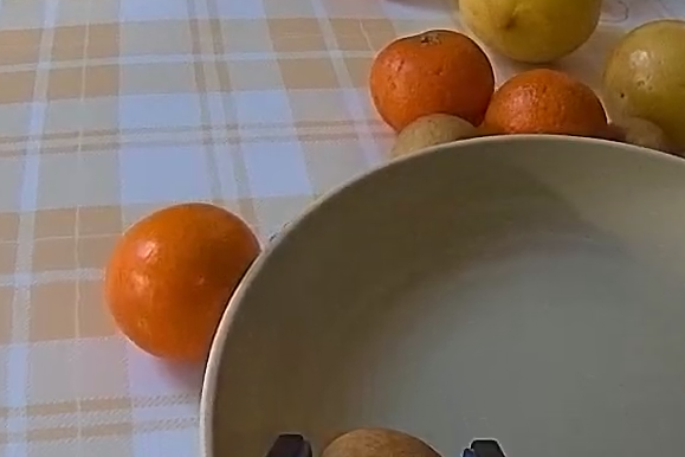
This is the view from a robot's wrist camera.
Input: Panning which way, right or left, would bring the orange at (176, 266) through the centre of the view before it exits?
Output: left
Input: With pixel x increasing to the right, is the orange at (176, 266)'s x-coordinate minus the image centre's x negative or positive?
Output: negative
